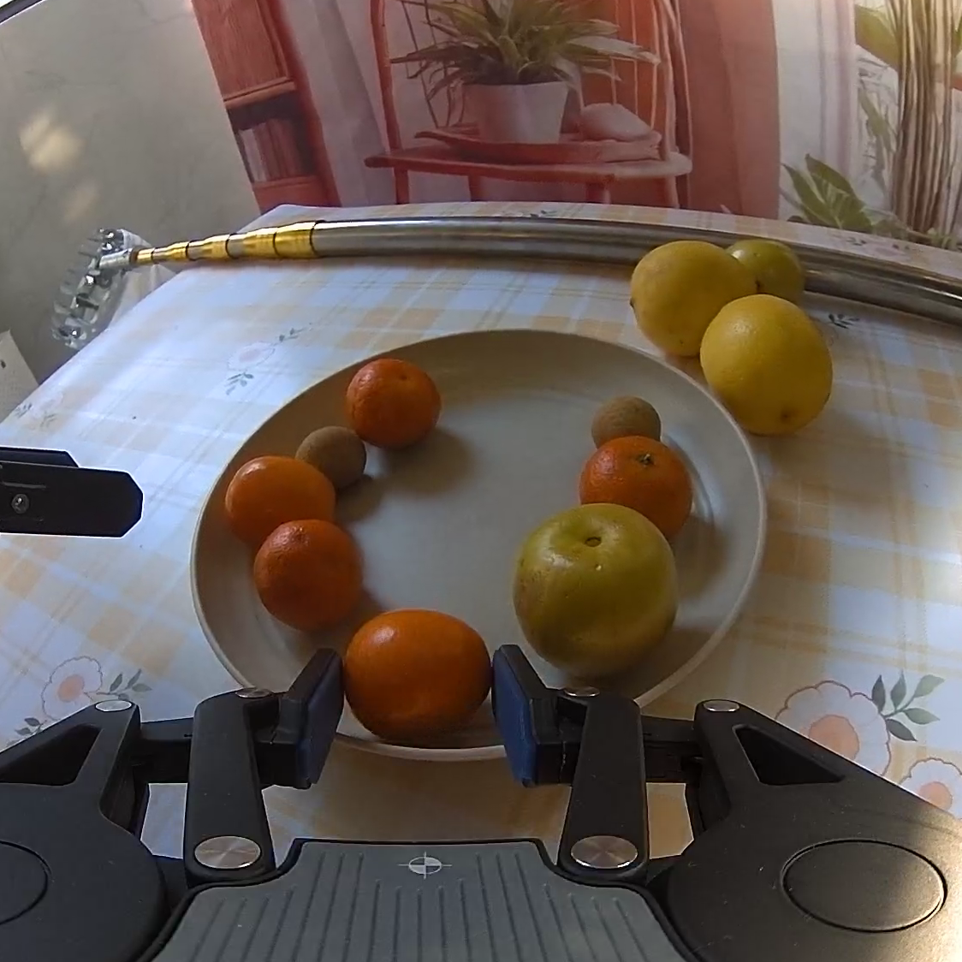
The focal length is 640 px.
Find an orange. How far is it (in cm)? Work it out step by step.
Position in the image: (418, 671)
Edge pixels: (416, 608), (416, 742)
Apparent size = 742 - 608 = 134 px
Real size: about 3.1 cm
Distance from the camera = focal length * real size / apparent size = 640 * 3.1 / 134 = 14.8 cm
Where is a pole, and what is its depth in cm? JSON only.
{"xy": [533, 236], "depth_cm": 37.1}
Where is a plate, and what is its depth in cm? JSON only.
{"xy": [730, 466], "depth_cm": 20.0}
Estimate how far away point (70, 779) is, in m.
0.070
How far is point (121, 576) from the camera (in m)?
0.256
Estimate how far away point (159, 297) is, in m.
0.498
